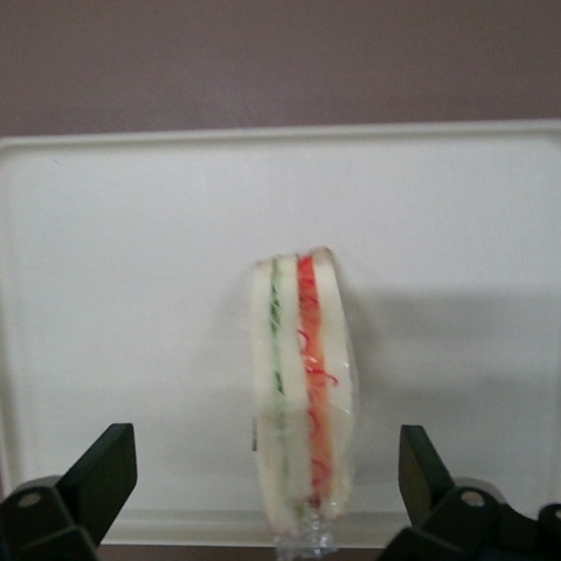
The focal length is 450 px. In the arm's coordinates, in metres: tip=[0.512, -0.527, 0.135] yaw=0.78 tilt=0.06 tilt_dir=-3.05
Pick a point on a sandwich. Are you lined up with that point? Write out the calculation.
Sandwich: at (302, 399)
Where the gripper would land: (286, 373)
Offset right in the picture: about 0.009 m
Offset up in the picture: about -0.011 m
Picture right, in the arm's axes = (cos(yaw), sin(yaw)) = (cos(0.78), sin(0.78)) = (0.711, 0.703)
Picture up, in the arm's axes = (-sin(yaw), cos(yaw)) = (-0.703, 0.711)
Move = offset right * picture right + offset up * picture up = 0.009 * (0.711, 0.703) + (-0.011) * (-0.703, 0.711) = (0.014, -0.001) m
Goal = tip + move = (0.512, -0.527) + (0.014, -0.001) = (0.526, -0.528) m
Distance to move = sqrt(0.014^2 + (-0.001)^2) = 0.014 m
Lined up (within 0.02 m)? 0.014 < 0.02, so yes
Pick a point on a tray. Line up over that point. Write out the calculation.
Tray: at (489, 234)
Where the gripper would land: (286, 373)
Offset right in the picture: about 0.120 m
Offset up in the picture: about 0.069 m
Picture right, in the arm's axes = (cos(yaw), sin(yaw)) = (cos(0.78), sin(0.78)) = (0.711, 0.703)
Picture up, in the arm's axes = (-sin(yaw), cos(yaw)) = (-0.703, 0.711)
Move = offset right * picture right + offset up * picture up = 0.120 * (0.711, 0.703) + 0.069 * (-0.703, 0.711) = (0.037, 0.133) m
Goal = tip + move = (0.512, -0.527) + (0.037, 0.133) = (0.549, -0.394) m
Distance to move = sqrt(0.037^2 + 0.133^2) = 0.138 m
Lined up to begin with (within 0.02 m)? 0.138 >= 0.02, so no
